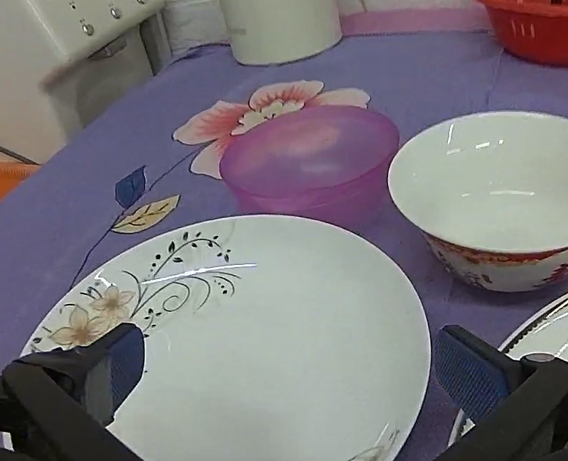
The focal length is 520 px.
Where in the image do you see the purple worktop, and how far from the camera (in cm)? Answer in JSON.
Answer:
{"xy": [434, 72], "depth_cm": 44.3}

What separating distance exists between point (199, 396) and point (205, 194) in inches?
6.57

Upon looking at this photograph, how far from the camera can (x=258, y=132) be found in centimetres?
32.1

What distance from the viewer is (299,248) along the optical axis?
0.249 m

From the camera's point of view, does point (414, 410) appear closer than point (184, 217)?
Yes

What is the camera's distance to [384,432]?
164 mm

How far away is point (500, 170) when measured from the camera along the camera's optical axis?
0.256 m

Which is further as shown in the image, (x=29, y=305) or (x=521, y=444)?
(x=29, y=305)

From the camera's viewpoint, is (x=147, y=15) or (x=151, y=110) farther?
(x=147, y=15)

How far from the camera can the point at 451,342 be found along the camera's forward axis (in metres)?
0.119

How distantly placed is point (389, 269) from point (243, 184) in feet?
0.373

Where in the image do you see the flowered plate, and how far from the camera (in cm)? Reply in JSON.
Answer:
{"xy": [264, 349], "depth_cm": 22.9}

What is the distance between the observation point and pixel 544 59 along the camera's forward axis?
40.8 cm

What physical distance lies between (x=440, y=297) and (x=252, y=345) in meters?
0.088

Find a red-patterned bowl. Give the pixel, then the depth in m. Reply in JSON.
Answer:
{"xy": [512, 199], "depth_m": 0.254}

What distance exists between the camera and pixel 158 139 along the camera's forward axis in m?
0.451

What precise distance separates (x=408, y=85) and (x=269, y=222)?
23.6 centimetres

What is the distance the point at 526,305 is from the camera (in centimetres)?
21.8

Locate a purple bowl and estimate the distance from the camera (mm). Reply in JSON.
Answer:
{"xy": [310, 164], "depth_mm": 331}

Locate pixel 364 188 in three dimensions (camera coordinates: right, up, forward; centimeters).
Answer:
(4.0, 2.1, 26.0)

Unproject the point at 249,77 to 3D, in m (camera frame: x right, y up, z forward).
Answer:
(-0.036, 0.154, 0.520)
